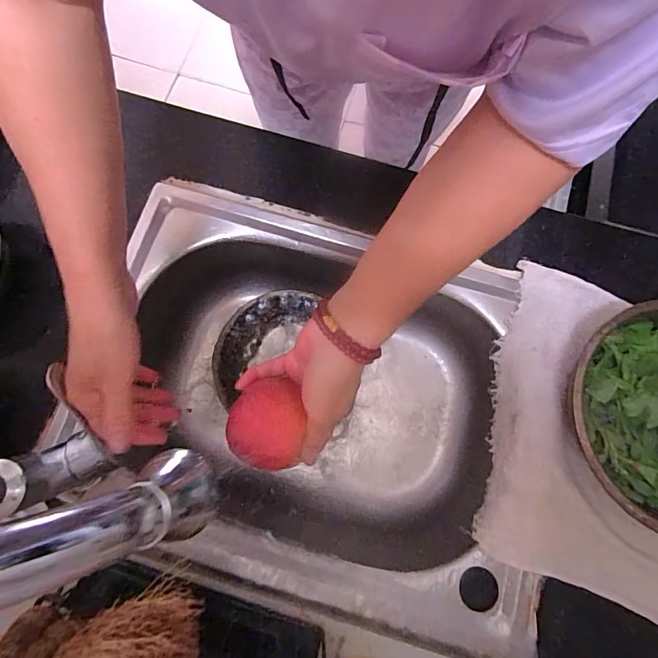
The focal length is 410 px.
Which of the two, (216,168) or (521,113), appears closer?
(521,113)

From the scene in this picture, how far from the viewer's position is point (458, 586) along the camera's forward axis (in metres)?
0.448

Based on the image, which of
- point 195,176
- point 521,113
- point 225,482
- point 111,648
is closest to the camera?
point 521,113

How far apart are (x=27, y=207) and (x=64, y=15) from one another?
13.14 inches

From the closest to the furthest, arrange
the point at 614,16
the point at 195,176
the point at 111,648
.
the point at 614,16 < the point at 111,648 < the point at 195,176

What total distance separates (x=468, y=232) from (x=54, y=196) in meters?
0.293

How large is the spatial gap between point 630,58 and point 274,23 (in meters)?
0.200

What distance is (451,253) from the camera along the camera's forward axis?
0.289 meters

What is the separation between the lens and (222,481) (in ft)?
1.936

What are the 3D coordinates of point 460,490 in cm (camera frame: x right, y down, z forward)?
(17.3, 20.6, 56.8)

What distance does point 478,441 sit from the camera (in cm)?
58.0

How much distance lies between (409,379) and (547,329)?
0.724ft

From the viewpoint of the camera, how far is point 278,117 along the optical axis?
624 millimetres

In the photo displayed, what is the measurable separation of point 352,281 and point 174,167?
1.051ft

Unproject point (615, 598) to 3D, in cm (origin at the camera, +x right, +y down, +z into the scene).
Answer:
(28.8, 26.6, 44.5)

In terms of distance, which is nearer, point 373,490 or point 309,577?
point 309,577

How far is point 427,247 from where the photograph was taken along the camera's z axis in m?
0.292

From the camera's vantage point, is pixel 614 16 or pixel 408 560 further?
pixel 408 560

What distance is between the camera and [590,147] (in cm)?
23.7

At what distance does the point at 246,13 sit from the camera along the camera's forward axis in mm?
241

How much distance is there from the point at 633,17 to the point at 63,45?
34.0 cm

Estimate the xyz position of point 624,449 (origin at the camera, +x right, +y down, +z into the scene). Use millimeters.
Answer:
(306, 121, 440)

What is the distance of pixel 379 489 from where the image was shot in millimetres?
600
